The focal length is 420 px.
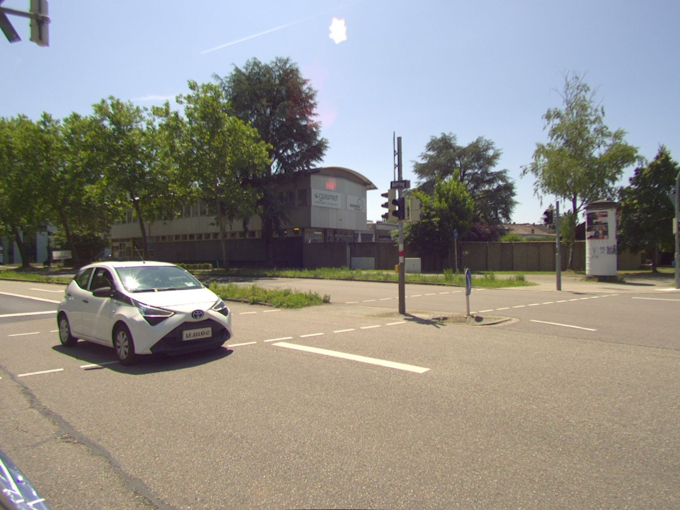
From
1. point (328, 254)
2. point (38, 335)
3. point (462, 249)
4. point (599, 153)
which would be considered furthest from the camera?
point (328, 254)

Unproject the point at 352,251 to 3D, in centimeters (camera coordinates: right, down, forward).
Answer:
(106, -28, 3758)

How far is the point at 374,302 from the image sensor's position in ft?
45.0

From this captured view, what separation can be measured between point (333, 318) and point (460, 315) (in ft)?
10.1

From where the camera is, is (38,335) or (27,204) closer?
(38,335)

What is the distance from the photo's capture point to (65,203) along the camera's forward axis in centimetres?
4168

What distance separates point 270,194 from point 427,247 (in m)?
12.5

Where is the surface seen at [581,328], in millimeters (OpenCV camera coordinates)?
(4513, 1346, 7973)

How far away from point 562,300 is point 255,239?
3407 centimetres

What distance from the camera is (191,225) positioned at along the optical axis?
49.0 meters

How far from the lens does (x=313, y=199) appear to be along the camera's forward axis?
38.4 meters

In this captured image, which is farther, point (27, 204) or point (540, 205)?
point (27, 204)

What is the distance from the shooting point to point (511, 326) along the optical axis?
332 inches

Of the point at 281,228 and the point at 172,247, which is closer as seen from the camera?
the point at 281,228

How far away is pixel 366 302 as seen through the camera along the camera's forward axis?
44.9ft

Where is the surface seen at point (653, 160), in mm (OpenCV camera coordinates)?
(20763, -6115, 28195)

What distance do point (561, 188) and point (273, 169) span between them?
2221 centimetres

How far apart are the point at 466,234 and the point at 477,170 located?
30612 millimetres

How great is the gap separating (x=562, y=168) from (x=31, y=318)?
2877 cm

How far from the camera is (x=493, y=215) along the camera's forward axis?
62023 mm

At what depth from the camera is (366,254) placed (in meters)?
36.7

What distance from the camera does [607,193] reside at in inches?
1157

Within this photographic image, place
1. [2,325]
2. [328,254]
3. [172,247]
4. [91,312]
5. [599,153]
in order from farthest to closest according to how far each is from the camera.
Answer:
1. [172,247]
2. [328,254]
3. [599,153]
4. [2,325]
5. [91,312]
